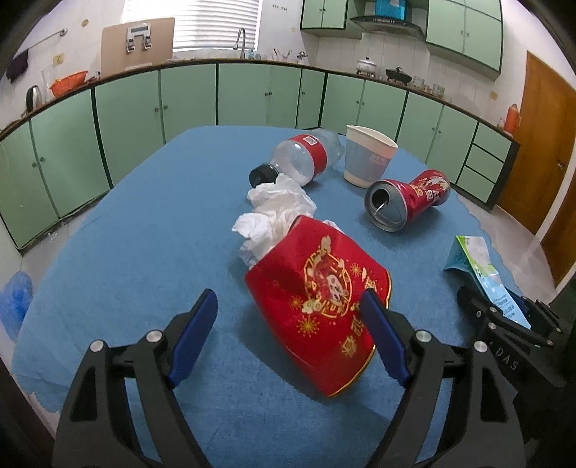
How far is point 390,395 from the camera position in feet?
0.331

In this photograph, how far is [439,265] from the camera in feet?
0.604

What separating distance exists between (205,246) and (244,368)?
108mm

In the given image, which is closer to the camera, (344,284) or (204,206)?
(344,284)

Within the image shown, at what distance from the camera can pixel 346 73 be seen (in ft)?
5.987

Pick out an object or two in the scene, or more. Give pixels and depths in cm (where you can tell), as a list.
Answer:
- empty plastic bottle (302,158): 23.7 cm
- red can (407,198): 18.1 cm
- blue bag (14,299)
- blue table mat (144,252): 16.9 cm
- white paper cup (367,155): 25.6 cm
- flattened red paper cup (317,310): 10.3 cm

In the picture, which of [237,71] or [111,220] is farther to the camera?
[237,71]

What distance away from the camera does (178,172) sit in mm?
285

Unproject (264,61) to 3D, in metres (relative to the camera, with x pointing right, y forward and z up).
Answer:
(-0.212, 1.363, 1.397)

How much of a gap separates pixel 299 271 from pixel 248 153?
0.293 m

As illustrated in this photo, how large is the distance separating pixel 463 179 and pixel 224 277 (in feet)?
7.363

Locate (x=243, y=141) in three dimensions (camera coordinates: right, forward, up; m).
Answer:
(-0.090, 0.393, 0.182)

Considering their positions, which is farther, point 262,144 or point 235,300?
point 262,144

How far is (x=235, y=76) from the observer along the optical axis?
1280 millimetres

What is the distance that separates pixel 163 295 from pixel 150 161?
0.296 m

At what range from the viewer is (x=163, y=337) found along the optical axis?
67 mm

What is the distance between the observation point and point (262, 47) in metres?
1.716

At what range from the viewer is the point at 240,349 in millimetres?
123
